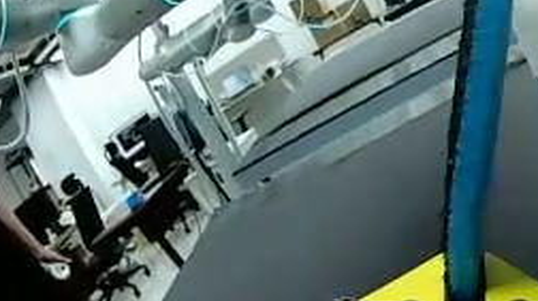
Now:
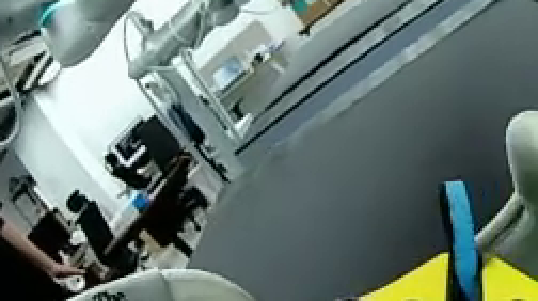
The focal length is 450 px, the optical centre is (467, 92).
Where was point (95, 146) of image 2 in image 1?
[96, 131]
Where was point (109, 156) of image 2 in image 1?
[109, 145]
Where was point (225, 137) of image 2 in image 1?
[225, 149]
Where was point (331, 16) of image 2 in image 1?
[347, 42]
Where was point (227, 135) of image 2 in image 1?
[228, 147]
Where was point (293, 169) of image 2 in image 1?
[286, 209]
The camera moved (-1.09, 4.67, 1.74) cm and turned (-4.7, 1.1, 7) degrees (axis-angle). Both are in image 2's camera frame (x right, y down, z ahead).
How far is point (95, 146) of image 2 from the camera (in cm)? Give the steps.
In image 1: (96, 131)
Lens distortion: too large to triangulate
Depth ≈ 401.7 cm
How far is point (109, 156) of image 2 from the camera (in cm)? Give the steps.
In image 1: (109, 145)
Lens distortion: too large to triangulate
Depth ≈ 316.4 cm
